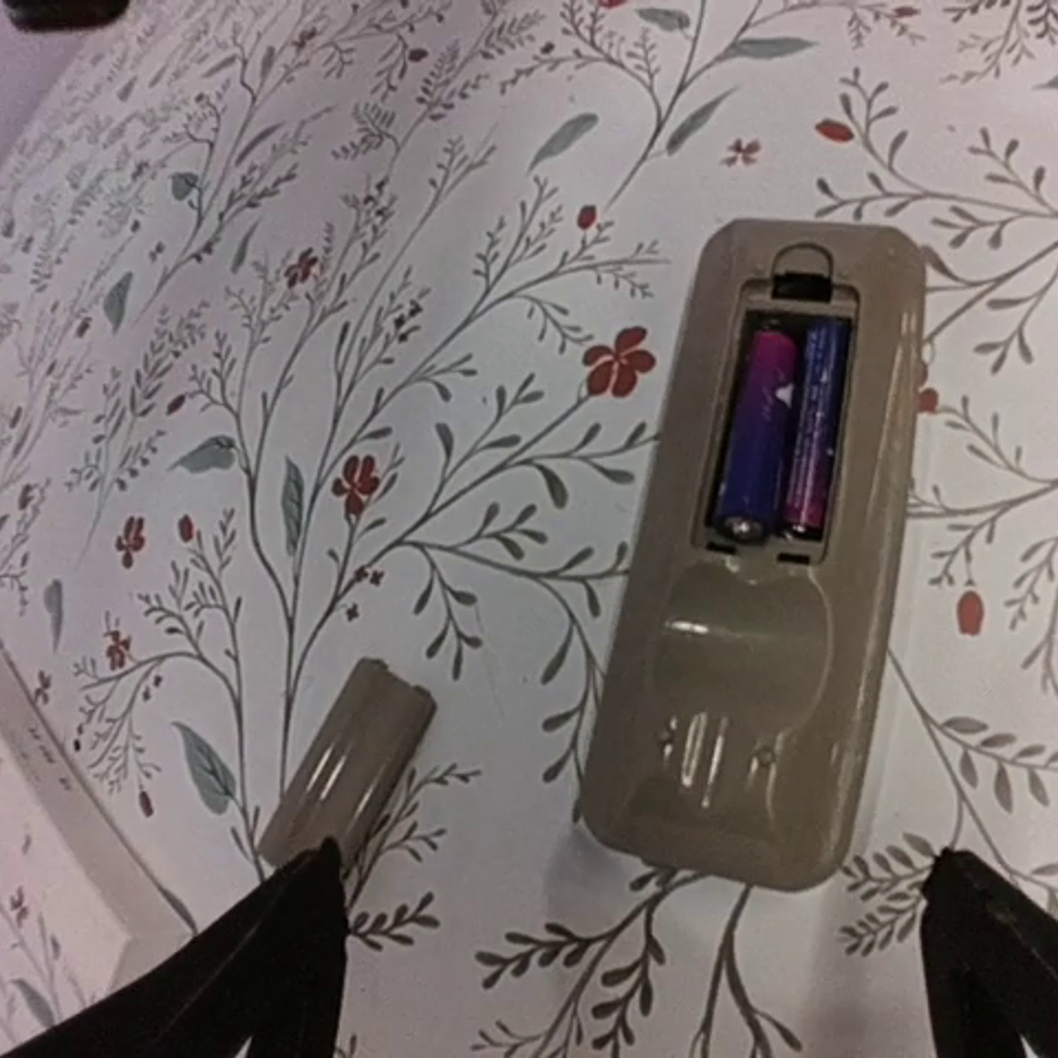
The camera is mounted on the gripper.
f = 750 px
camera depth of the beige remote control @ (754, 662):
12.2 centimeters
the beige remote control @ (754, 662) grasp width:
4.7 centimeters
